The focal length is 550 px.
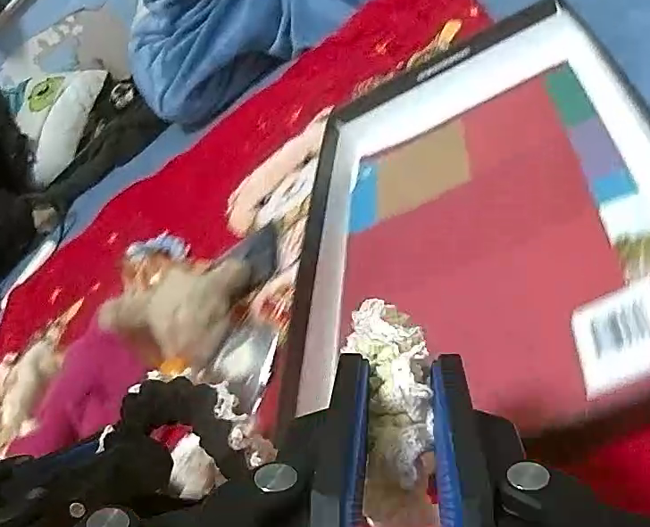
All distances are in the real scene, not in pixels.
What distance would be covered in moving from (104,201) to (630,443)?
3.247ft

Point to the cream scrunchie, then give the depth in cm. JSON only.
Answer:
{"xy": [395, 383], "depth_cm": 11.5}

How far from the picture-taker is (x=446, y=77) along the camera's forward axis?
39.7cm

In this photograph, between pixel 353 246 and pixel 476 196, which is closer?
pixel 476 196

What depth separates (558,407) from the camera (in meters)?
0.20

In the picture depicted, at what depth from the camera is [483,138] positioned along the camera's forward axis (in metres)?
0.34

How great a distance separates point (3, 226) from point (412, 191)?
101.7 centimetres

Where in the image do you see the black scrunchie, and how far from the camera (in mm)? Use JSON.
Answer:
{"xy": [171, 415], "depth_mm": 169}

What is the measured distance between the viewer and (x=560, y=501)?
68mm

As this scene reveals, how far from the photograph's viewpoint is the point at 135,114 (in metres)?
1.06

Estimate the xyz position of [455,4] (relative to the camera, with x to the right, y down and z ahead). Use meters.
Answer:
(0.133, -0.274, 0.522)

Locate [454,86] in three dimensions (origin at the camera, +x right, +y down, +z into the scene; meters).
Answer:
(0.097, -0.135, 0.394)

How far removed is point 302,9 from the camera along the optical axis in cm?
75.0

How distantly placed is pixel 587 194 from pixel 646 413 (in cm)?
13.2

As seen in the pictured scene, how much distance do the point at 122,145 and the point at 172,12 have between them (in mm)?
350

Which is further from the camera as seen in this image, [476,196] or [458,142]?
[458,142]

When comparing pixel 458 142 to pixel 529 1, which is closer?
pixel 458 142

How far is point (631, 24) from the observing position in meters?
0.34

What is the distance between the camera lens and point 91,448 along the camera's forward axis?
0.16 metres
